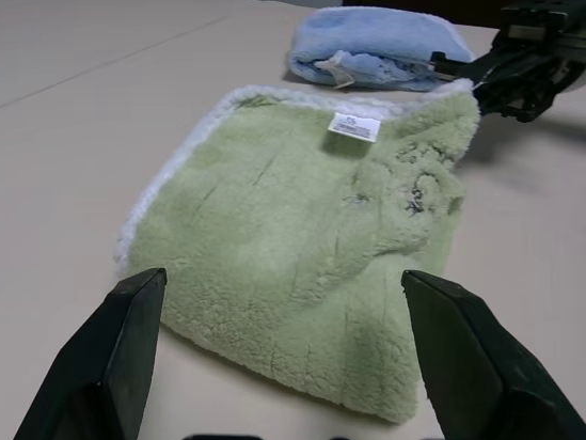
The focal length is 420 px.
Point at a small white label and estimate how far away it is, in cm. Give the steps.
Location: (354, 126)
Opposite edges: (332, 121), (378, 131)
Apparent size = √((378 − 332)² + (131 − 121)²) = 47 px
Real size ≈ 2.4 cm
Distance = focal length × real size ÷ apparent size = 420 × 2.4 ÷ 47 = 21.4 cm
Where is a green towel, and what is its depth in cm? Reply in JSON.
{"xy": [285, 224], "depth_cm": 18.2}
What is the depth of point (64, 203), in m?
0.27
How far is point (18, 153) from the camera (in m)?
0.32
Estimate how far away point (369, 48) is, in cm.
40.2
